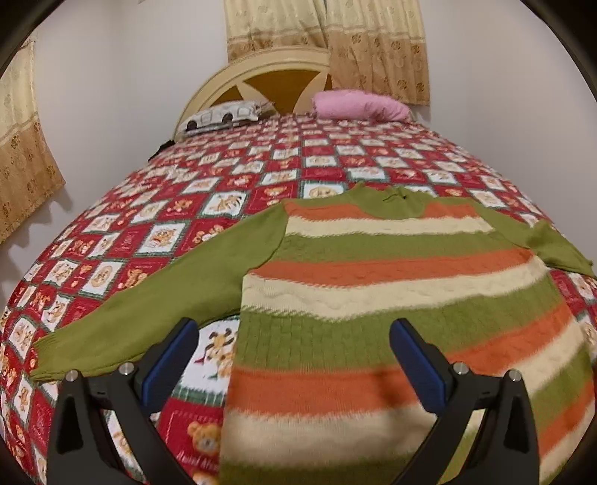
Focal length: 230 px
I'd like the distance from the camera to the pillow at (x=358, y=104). Approximately 98.2 centimeters.
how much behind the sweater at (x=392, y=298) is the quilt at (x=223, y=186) Approximately 27.1 centimeters.
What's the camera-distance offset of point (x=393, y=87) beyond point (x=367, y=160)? Approximately 66.7 centimeters.
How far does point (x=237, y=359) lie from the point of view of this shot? Approximately 16.1 centimeters.
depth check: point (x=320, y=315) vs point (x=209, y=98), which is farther Point (x=209, y=98).
